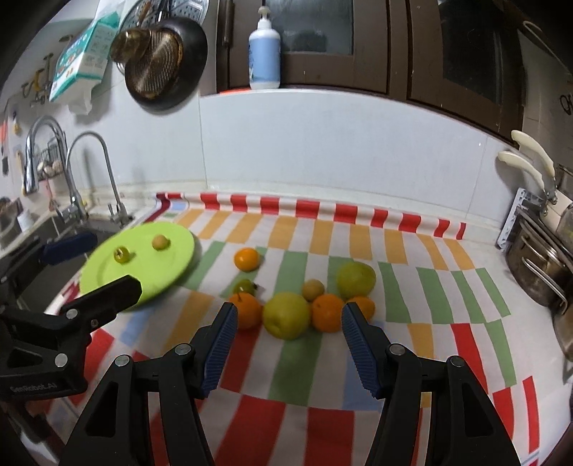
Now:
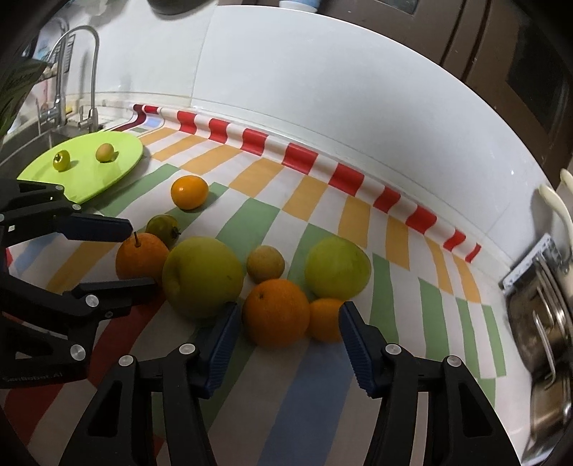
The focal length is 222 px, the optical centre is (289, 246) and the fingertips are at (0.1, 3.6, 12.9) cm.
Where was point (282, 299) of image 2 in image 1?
[329, 304]
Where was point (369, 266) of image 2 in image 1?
[374, 272]
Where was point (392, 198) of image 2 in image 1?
[382, 215]
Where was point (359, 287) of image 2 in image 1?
[371, 286]
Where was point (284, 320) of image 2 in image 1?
[334, 314]
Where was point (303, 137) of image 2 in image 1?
[305, 192]
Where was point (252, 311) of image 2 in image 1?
[316, 315]
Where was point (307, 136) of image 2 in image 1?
[308, 190]
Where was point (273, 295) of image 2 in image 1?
[324, 304]
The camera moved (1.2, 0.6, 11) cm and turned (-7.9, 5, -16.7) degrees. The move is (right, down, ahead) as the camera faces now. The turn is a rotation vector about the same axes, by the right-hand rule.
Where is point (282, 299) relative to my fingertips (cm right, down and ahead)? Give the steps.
Match in image 1: (329, 304)
Lens distortion: too large to triangulate
Depth by eye ≈ 12.1 cm
Right of the camera = (x - centre x) * depth / focal length = (282 - 289) * 12.1 / 222 = -0.4 cm
Down from the camera = (y - centre y) * depth / focal length = (299 - 246) * 12.1 / 222 = 2.9 cm
Offset = (right, down, depth) - fingertips = (-0.4, 2.9, 12.1) - (0.1, 3.6, 12.9) = (-0.5, -0.7, -0.8) cm
Between the fingers? yes
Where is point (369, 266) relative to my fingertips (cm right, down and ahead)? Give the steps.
Match in image 1: (374, 272)
Lens distortion: small
Without the rotation = (374, 272) rotated by (7.9, -5, 16.7) degrees = (346, 261)
Shift in x = 346 - 369 = -23 px
Pixels from centre = 346 - 289 = 57 px
Depth = (focal length * move right - pixels from centre * move ahead) / shift = (222 * 1.2 - 57 * 11) / (-23) = (266.4 - 627) / (-23) = -360.6 / (-23) = 15.7 cm
Right of the camera ≈ 6.0 cm
Down from the camera ≈ 1.4 cm
Offset = (right, down, depth) - fingertips = (6.0, 1.4, 15.7) - (0.1, 3.6, 12.9) = (5.9, -2.2, 2.8) cm
Between the fingers? no
